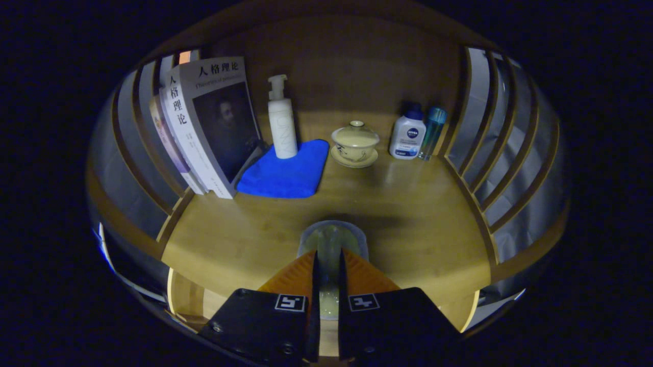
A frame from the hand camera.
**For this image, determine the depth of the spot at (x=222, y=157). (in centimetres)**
Approximately 20.7 centimetres.

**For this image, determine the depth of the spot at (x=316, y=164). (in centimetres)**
Approximately 27.8 centimetres.

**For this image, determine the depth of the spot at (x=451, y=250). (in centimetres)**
Approximately 16.0 centimetres.

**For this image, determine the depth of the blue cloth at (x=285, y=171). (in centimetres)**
Approximately 26.4 centimetres.

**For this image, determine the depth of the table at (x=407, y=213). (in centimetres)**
Approximately 21.3 centimetres.

